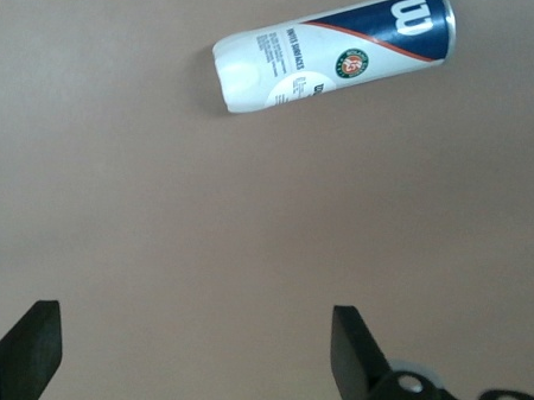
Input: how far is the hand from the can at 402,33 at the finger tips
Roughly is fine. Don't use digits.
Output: Thirteen inches
